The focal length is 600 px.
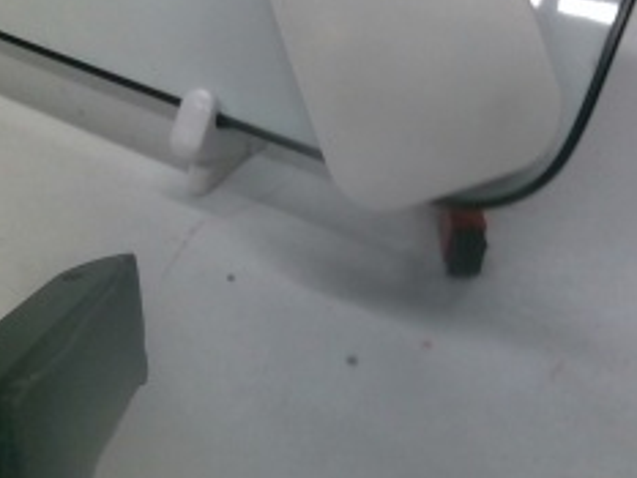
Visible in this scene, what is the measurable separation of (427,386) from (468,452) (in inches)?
0.80

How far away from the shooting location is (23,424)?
6.2cm

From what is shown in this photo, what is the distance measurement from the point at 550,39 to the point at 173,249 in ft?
0.420

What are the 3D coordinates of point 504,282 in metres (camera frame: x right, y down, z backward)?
(0.059, 0.014, -0.185)

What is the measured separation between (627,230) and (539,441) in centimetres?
8.9

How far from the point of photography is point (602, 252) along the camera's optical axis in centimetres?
19.3

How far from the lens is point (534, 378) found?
6.40 inches

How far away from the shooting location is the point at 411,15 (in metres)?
0.144

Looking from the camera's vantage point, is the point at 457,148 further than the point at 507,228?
No

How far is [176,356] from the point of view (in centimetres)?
16.8

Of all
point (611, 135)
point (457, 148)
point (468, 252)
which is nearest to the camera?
point (457, 148)

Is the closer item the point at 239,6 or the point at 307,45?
the point at 307,45

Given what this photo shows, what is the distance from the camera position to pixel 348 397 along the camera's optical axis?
0.523 ft

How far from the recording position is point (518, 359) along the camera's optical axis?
0.547 ft

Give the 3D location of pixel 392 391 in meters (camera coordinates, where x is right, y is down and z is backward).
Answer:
(0.020, 0.041, -0.160)

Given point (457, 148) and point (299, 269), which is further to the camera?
point (299, 269)

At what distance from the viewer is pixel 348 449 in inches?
5.91

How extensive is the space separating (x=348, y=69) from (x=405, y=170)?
3.0 centimetres

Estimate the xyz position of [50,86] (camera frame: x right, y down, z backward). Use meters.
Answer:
(-0.112, -0.064, -0.254)

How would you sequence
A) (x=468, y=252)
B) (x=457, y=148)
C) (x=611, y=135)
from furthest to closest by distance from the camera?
(x=611, y=135) > (x=468, y=252) > (x=457, y=148)

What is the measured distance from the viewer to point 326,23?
152 millimetres

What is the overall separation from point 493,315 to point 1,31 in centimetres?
20.8

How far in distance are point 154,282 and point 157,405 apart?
4.1 cm
